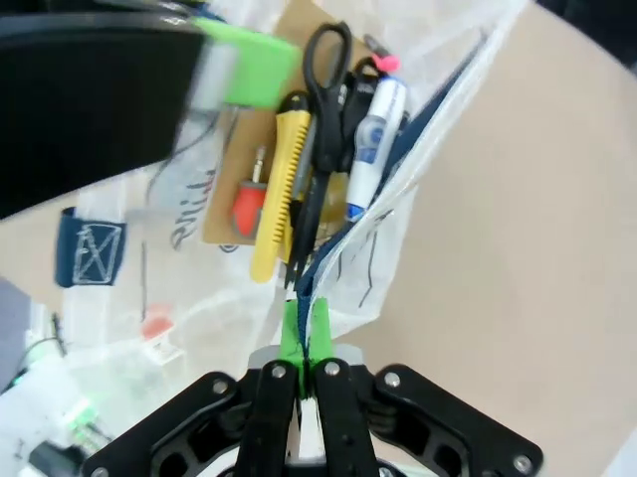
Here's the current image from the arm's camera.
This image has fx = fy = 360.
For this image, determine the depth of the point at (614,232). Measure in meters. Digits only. 0.36
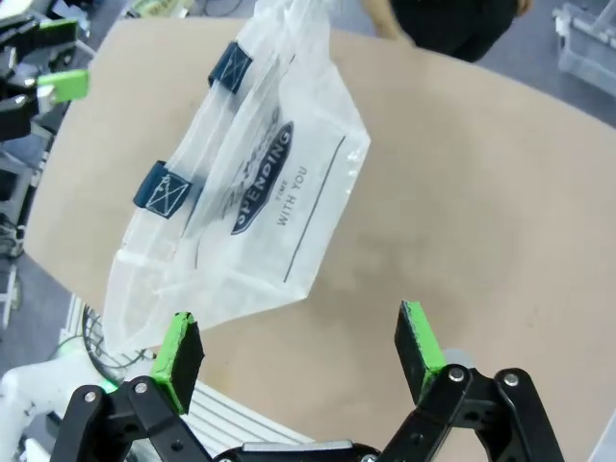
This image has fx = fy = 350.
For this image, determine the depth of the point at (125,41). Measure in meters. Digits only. 0.62
